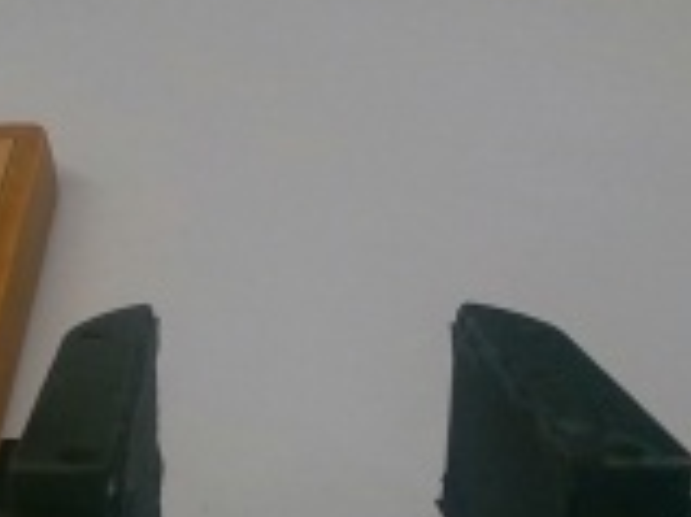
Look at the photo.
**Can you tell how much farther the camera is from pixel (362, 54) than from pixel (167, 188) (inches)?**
2.6 inches

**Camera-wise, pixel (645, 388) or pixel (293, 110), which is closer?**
pixel (645, 388)

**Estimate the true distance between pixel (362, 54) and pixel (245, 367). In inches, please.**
6.3 inches

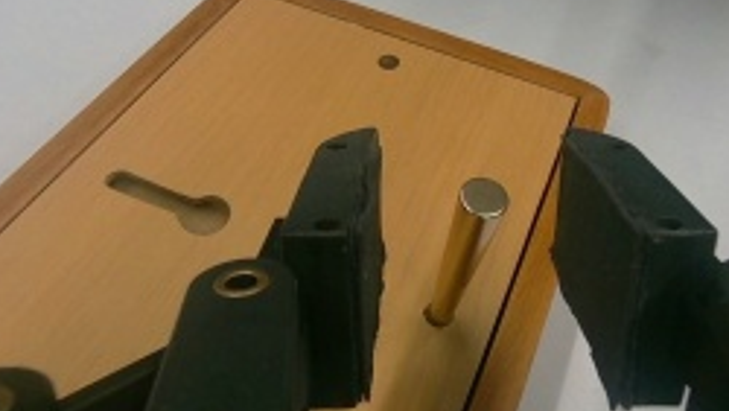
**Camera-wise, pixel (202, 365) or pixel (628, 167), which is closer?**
pixel (202, 365)

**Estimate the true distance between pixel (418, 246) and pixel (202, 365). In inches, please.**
3.9 inches

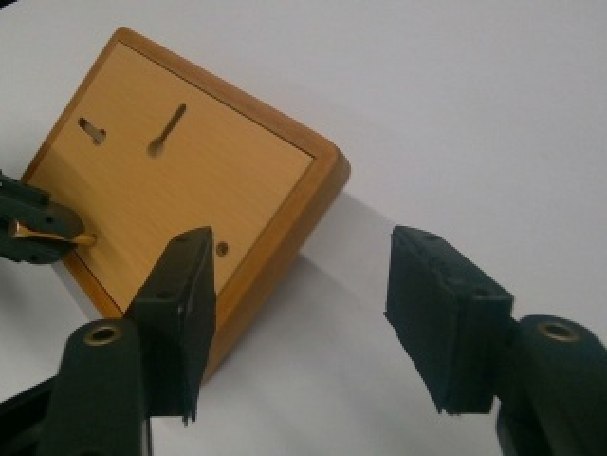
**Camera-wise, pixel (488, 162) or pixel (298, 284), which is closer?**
pixel (298, 284)

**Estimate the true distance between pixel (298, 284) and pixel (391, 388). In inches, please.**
2.5 inches

